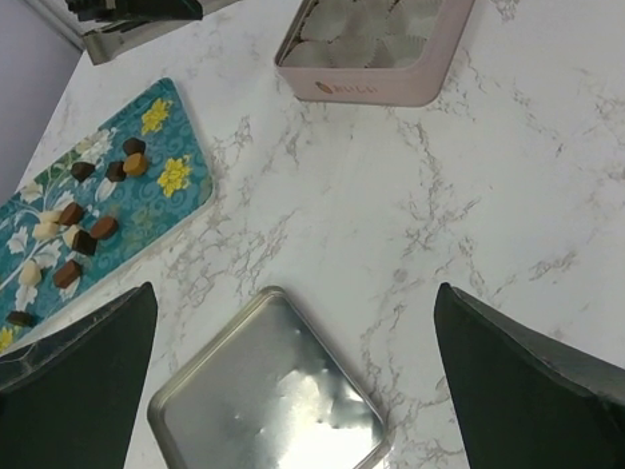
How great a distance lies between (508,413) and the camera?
99 millimetres

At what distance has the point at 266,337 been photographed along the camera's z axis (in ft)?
1.628

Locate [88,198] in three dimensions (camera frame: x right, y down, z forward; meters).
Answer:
(-0.312, -0.050, 0.716)

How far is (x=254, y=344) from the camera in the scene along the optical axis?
499 millimetres

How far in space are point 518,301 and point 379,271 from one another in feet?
0.396

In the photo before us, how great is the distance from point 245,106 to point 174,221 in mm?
173

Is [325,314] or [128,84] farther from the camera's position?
[128,84]

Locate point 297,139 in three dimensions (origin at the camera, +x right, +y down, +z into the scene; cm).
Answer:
(-1.8, -10.8, 59.4)

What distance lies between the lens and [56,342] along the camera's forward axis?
0.331 feet

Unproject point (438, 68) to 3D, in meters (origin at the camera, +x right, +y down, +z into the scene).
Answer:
(0.126, -0.165, 0.520)

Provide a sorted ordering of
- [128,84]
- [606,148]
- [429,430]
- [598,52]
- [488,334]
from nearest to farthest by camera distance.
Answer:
[488,334], [429,430], [606,148], [598,52], [128,84]

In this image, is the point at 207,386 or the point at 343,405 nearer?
the point at 343,405

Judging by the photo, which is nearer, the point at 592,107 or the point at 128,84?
the point at 592,107

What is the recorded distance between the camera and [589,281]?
0.395 metres

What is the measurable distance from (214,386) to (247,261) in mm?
131

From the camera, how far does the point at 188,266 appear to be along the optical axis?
0.583 meters

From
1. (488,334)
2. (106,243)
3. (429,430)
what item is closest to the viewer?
(488,334)

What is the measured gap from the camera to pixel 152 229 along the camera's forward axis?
63.0 centimetres

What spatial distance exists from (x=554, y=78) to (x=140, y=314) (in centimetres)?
46.9

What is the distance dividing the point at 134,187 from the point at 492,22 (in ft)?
1.551

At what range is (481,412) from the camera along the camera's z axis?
113 millimetres

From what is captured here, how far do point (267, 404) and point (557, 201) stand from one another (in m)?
0.302

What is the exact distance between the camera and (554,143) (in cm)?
45.5
